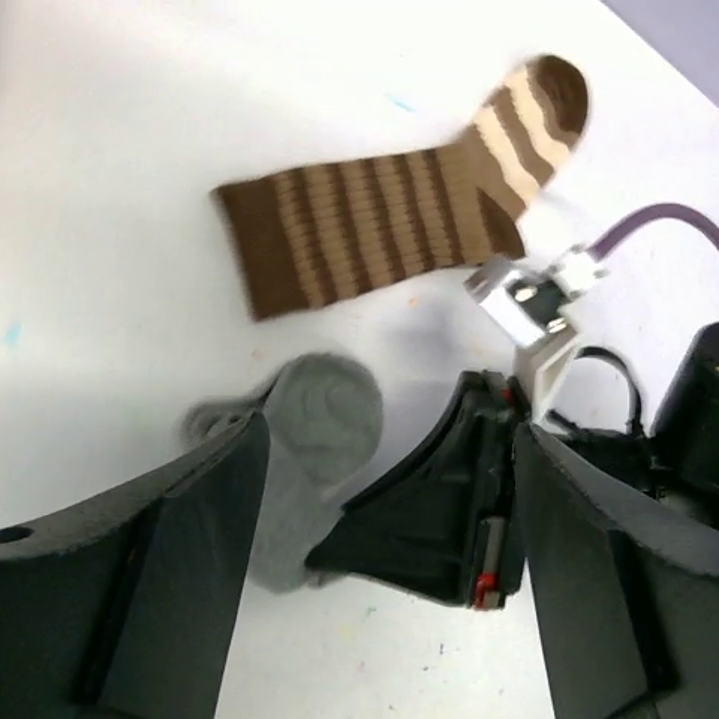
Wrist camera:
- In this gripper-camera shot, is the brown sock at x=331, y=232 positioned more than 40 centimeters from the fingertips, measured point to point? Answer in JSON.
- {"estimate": false}
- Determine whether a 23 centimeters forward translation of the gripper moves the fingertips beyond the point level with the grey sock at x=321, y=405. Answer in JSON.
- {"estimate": true}
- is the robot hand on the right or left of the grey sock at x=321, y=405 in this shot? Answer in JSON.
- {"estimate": "right"}
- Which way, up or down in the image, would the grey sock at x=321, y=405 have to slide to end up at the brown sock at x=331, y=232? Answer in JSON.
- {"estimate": "up"}
